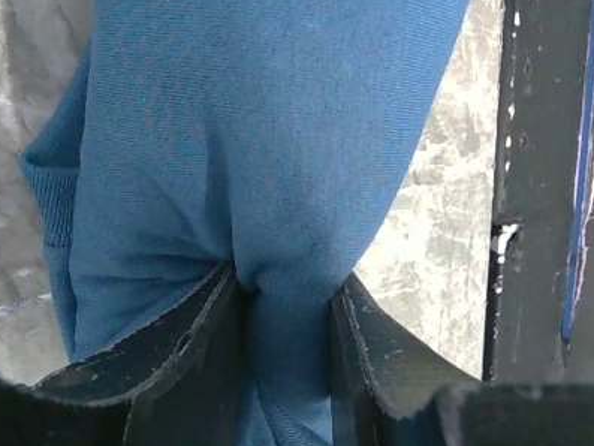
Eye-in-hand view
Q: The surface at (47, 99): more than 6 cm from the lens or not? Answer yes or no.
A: Yes
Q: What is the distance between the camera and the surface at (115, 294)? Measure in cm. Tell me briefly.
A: Depth: 14.3 cm.
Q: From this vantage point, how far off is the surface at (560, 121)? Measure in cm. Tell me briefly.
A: It's about 27.6 cm away.
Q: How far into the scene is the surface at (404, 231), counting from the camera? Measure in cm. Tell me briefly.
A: I'd say 23.1 cm.
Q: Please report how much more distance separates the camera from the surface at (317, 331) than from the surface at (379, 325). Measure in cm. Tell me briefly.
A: About 3.6 cm further away.
